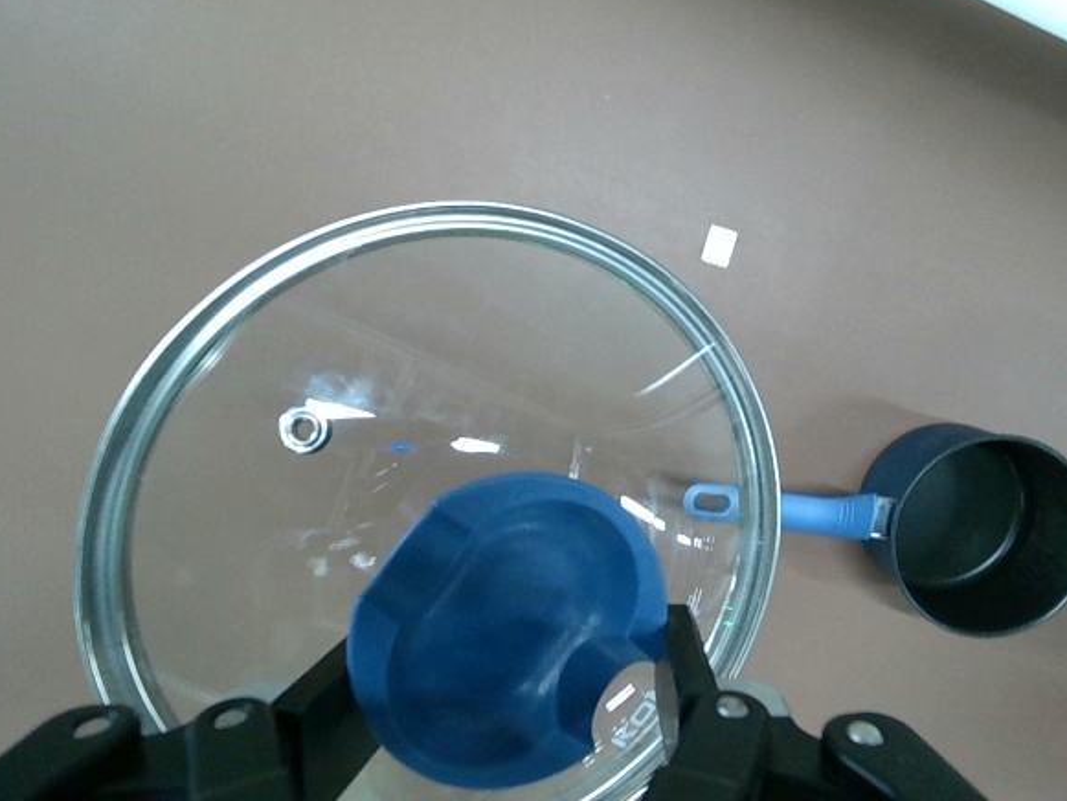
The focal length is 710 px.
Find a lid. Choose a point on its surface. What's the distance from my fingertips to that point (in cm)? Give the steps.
Where the fingertips would meet: at (528, 637), depth ≈ 16.4 cm
Lid: at (406, 355), depth ≈ 49.3 cm
Forward = object depth - fingertip depth = 49.3 - 16.4 = 32.9 cm
Right of the fingertips ≈ -10.5 cm
Down from the fingertips ≈ -7.1 cm
Distance = √(forward² + right² + down²) = √(32.9² + (-10.5)² + (-7.1)²) = 35.3 cm
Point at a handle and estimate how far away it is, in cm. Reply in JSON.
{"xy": [858, 517], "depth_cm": 56.2}
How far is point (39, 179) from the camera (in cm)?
59.2
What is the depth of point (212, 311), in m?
0.172
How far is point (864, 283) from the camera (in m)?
0.626
